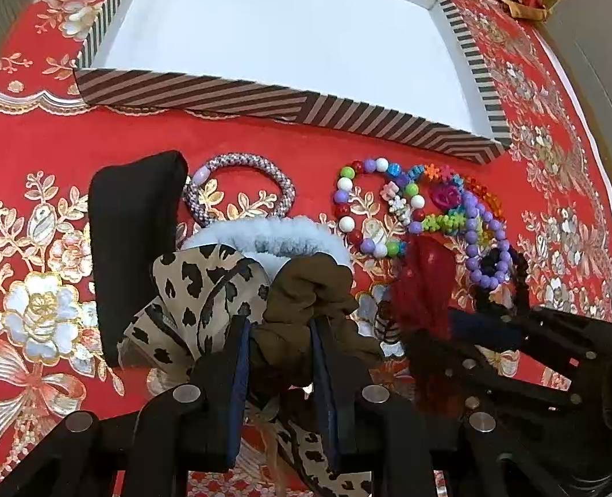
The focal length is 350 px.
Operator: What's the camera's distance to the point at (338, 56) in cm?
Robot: 26.4
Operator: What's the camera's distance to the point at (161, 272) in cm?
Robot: 11.6
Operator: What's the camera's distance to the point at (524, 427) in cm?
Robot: 11.7
